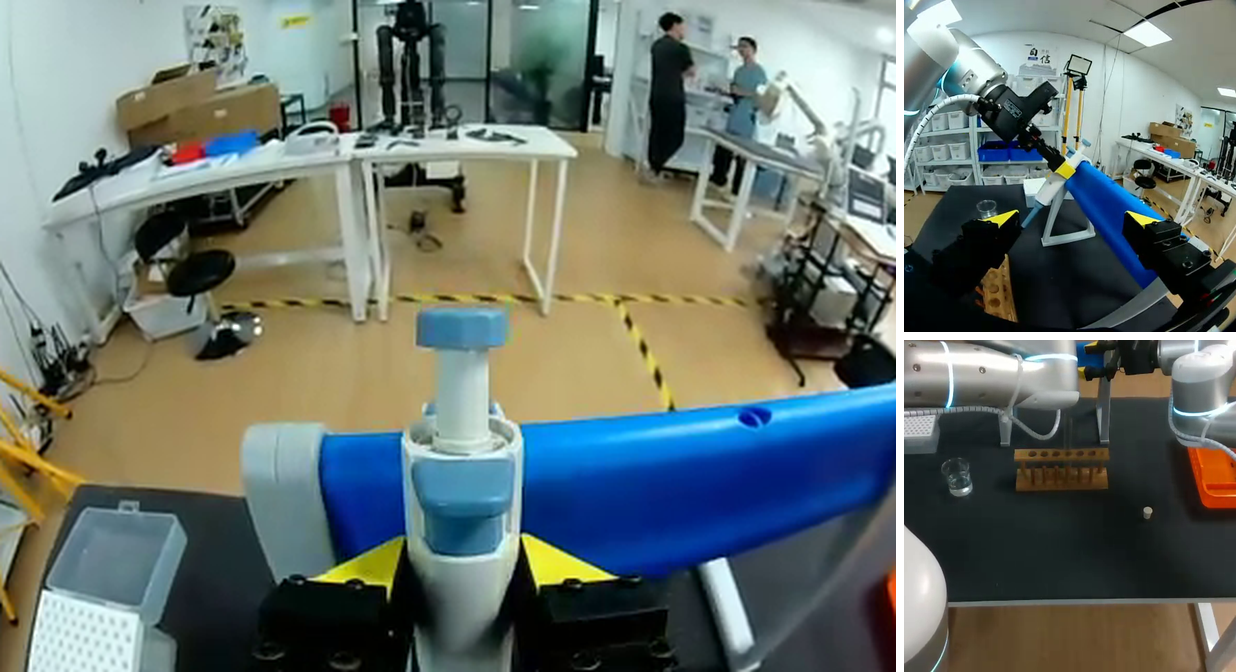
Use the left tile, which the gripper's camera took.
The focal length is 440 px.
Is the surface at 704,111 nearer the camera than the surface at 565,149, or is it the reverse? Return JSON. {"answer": "surface at 565,149"}
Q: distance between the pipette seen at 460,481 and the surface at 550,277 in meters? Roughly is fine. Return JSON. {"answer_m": 1.8}
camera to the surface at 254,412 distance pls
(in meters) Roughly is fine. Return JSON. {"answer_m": 1.5}
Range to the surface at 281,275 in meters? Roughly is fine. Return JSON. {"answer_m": 2.3}
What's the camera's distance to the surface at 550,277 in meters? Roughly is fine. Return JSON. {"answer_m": 1.8}
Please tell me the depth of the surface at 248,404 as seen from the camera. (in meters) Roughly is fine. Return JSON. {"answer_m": 1.5}
